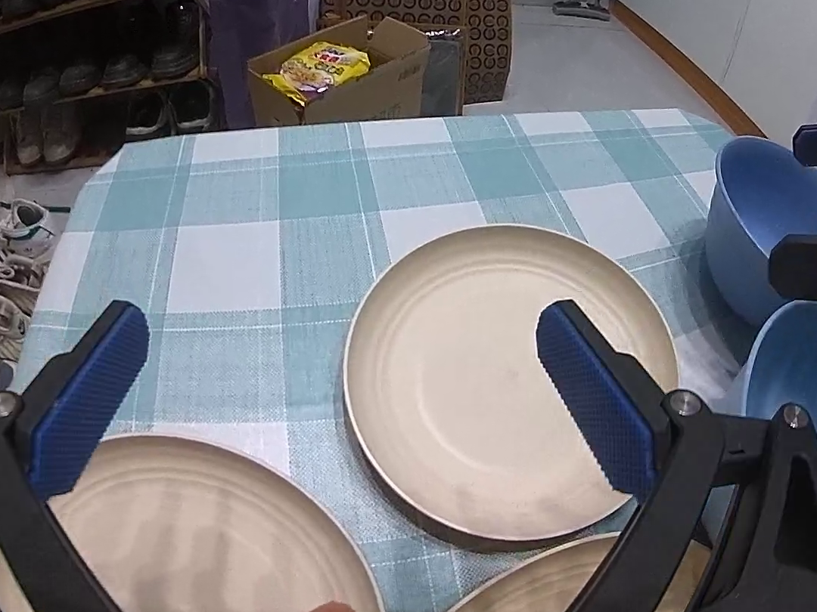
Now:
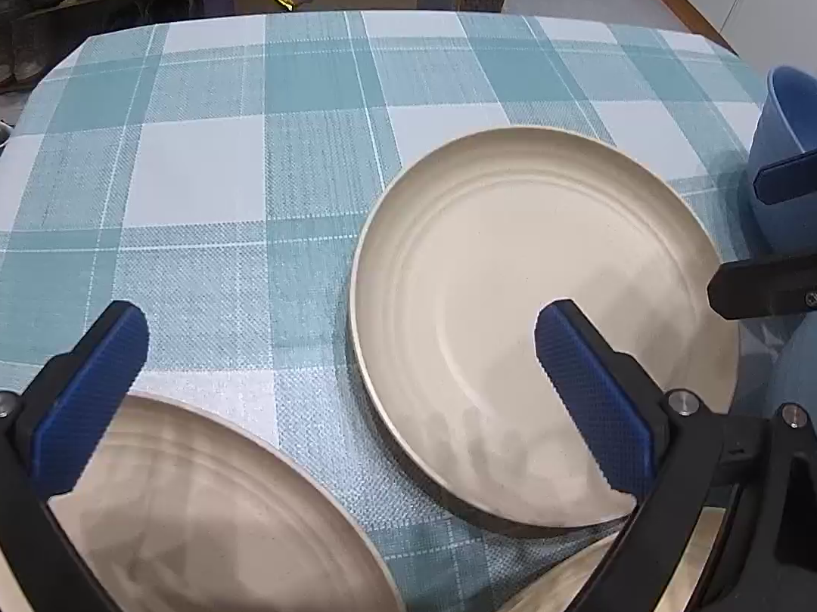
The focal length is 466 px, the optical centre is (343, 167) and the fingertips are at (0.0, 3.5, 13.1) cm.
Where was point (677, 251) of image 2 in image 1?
[630, 321]
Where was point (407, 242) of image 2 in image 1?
[393, 323]
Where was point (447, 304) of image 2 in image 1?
[425, 371]
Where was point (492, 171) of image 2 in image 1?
[467, 262]
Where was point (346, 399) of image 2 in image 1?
[343, 444]
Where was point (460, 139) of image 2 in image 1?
[440, 238]
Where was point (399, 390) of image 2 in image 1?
[385, 437]
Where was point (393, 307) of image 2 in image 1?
[380, 373]
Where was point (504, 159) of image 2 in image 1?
[477, 252]
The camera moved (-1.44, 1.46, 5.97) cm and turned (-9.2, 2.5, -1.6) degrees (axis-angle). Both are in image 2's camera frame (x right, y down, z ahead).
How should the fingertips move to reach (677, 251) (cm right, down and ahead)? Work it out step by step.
Same point in image 1: (630, 321)
Lens distortion: too large to triangulate
Depth ~ 20.1 cm
Right of the camera ~ 18.1 cm
Down from the camera ~ 4.5 cm
Offset = (right, down, depth) - fingertips = (18.1, 4.5, 20.1) - (0.0, 3.5, 13.1) = (18.1, 1.0, 7.0) cm
Is that point where the fingertips would close? no
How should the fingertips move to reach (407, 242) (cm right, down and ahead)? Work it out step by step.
Same point in image 1: (393, 323)
Lens distortion: small
With the camera's turn undone = (393, 323) rotated by (9.2, -2.5, 1.6) degrees = (368, 244)
Parallax in x = 368 - 407 = -39 px
Pixels from centre = 368 - 343 = 25 px
Depth = (focal length * move right - pixels from centre * move ahead) / parallax = (466 * (-1.44) - 25 * 5.97) / (-39) = (-671.04 - 149.25) / (-39) = -820.29 / (-39) = 21.0 cm
Right of the camera = (x - centre x) * depth / focal length = (407 - 343) * 21.0 / 466 = 2.9 cm
Down from the camera = (y - centre y) * depth / focal length = (242 - 167) * 21.0 / 466 = 3.4 cm
Offset = (right, down, depth) - fingertips = (2.9, 3.4, 21.0) - (0.0, 3.5, 13.1) = (2.9, -0.1, 7.9) cm
Is that point where the fingertips would close? no
